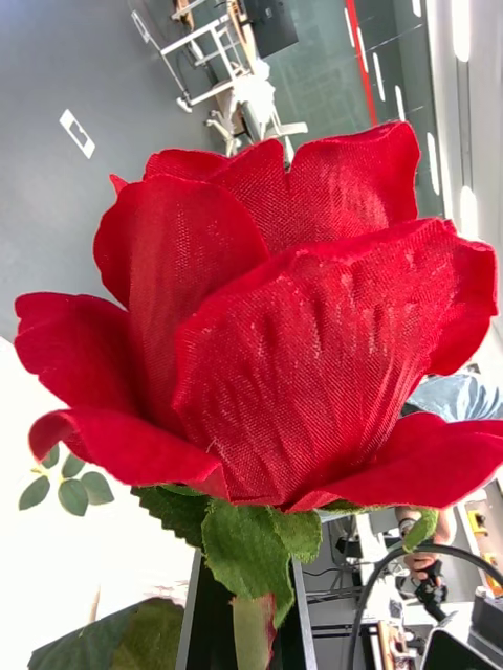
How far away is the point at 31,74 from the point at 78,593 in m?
2.227

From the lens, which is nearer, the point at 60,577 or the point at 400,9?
the point at 60,577

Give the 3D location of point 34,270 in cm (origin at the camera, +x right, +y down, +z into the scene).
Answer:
(-83.5, -25.1, 158.5)

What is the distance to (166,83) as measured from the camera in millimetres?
3561

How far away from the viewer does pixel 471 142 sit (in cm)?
456.8

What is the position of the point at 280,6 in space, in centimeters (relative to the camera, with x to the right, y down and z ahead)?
(25.8, -275.3, 339.6)

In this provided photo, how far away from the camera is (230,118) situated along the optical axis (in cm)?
463.8

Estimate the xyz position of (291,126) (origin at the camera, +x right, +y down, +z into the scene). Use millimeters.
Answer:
(469, -2318, 4520)

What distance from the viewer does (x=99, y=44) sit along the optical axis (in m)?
2.605

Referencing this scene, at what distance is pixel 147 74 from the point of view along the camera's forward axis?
3211 millimetres

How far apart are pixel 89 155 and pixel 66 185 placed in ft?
1.167

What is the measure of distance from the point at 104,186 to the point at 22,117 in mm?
515

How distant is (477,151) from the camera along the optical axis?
4.486m

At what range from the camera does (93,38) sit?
256.7cm

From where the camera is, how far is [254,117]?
4498mm

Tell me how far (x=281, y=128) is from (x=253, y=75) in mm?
643

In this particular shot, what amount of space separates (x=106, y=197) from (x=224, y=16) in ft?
7.889

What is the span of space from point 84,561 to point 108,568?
0.153 ft

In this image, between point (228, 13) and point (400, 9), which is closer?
point (228, 13)

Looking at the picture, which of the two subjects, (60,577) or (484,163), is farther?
(484,163)

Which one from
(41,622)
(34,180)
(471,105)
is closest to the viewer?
(41,622)

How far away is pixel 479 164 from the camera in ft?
14.842

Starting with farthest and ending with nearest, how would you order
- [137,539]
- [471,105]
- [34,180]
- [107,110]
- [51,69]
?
[471,105], [107,110], [51,69], [34,180], [137,539]
